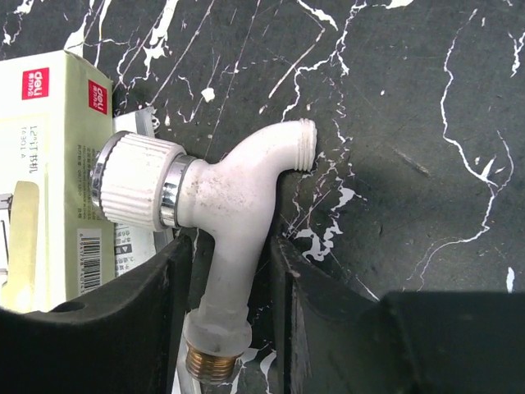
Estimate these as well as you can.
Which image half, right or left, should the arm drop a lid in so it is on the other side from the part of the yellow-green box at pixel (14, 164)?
right

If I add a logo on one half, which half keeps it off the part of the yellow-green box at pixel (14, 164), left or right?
right

